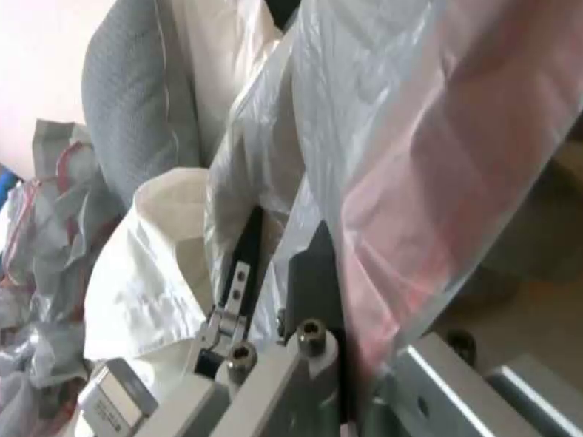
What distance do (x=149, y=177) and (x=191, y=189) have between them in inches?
8.77

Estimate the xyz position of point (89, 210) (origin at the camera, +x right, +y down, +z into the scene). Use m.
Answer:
(-0.396, -0.012, 0.721)

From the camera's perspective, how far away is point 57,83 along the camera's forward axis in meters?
1.689

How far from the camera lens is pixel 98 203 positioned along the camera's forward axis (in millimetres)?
728

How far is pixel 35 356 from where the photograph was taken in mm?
593

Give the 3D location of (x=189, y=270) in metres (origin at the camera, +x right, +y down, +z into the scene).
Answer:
(-0.110, 0.042, 0.398)

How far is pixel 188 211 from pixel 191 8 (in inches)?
15.07

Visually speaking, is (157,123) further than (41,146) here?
No

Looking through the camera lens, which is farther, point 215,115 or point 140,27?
point 215,115

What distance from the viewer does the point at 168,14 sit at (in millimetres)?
660

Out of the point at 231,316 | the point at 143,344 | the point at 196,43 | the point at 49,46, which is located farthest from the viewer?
the point at 49,46

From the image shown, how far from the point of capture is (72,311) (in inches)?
28.23

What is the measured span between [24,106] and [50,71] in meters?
0.676

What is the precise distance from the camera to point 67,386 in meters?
0.635

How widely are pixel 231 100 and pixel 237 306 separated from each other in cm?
50.2

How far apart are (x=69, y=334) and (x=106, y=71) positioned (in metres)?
0.359

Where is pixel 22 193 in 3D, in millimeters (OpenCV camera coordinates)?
(-599, -42, 818)

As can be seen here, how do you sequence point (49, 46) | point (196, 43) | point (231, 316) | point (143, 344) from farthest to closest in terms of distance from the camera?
point (49, 46)
point (196, 43)
point (143, 344)
point (231, 316)

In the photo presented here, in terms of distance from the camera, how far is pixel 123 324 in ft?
1.480

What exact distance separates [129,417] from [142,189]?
23.3 centimetres

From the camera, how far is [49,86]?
176.0 cm

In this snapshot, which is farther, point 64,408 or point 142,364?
point 64,408

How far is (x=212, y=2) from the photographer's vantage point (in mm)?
676
